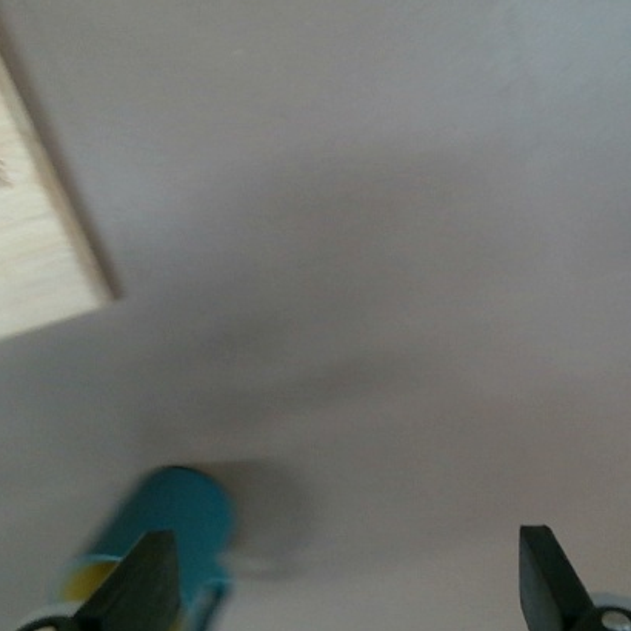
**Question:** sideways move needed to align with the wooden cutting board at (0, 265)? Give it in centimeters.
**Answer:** left by 22.9

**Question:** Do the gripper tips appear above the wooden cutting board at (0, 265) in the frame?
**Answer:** no

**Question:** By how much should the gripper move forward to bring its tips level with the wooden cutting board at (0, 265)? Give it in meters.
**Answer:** 0.216

